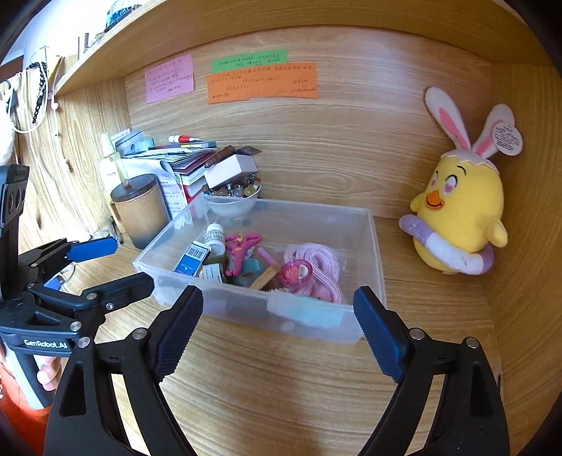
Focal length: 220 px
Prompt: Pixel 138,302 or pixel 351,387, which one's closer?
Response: pixel 351,387

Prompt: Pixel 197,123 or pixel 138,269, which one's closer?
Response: pixel 138,269

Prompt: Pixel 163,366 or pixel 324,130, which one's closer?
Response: pixel 163,366

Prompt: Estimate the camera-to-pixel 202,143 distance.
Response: 36.6 cm

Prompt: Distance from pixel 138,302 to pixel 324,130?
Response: 40.0 cm

